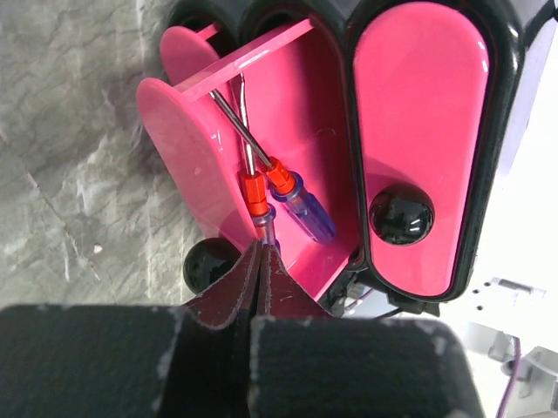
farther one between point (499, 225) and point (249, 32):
point (499, 225)
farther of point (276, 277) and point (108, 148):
point (108, 148)
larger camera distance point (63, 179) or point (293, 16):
point (63, 179)
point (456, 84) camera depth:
12.1 centimetres
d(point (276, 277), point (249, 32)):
12.2 centimetres
